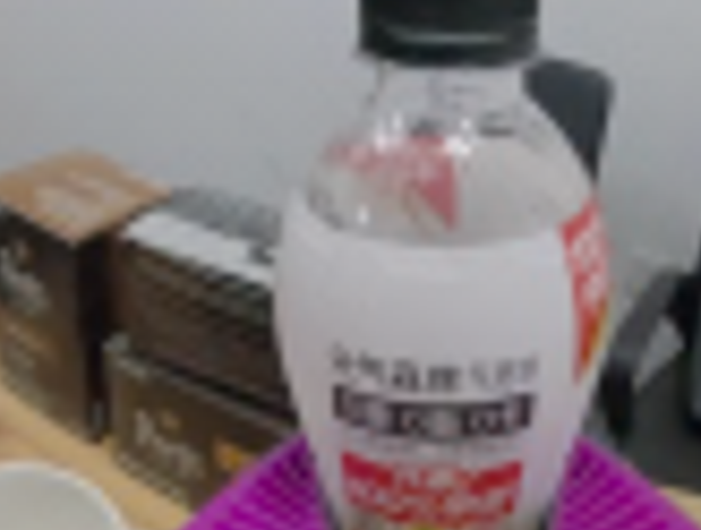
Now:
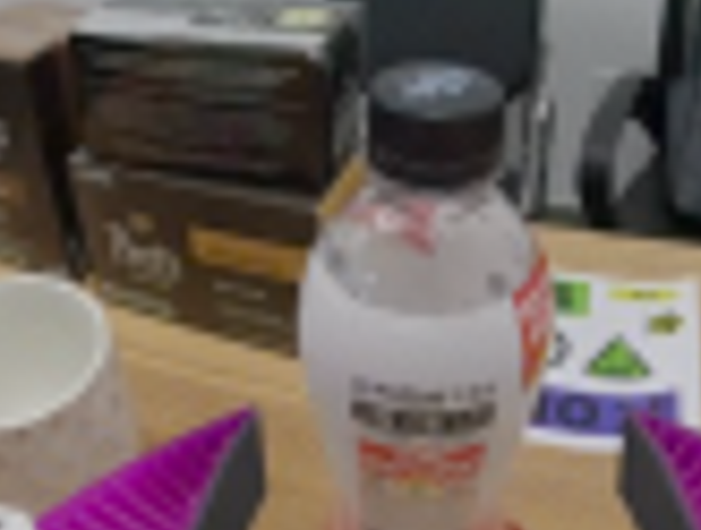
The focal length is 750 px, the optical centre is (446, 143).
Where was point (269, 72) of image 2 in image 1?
hidden
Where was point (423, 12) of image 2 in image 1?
hidden
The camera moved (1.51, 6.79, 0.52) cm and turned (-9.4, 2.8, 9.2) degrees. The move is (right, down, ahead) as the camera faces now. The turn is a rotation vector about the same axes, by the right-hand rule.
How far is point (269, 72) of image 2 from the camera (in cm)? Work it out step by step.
In image 1: hidden, so can't triangulate
Depth by eye ≈ 31.5 cm
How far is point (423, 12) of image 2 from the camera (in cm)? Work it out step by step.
In image 1: hidden, so can't triangulate
Depth by eye ≈ 128.4 cm
